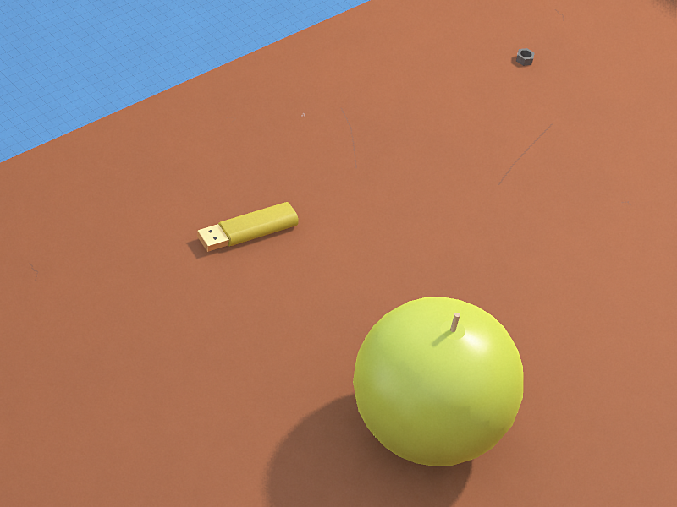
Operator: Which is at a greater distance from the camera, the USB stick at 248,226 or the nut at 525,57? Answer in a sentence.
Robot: The nut lies farther out.
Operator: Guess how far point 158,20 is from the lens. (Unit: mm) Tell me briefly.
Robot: Around 2132 millimeters.
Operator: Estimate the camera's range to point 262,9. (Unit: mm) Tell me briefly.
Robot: Depth: 2178 millimeters.
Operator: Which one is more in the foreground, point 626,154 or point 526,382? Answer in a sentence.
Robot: Point 526,382 is nearer.
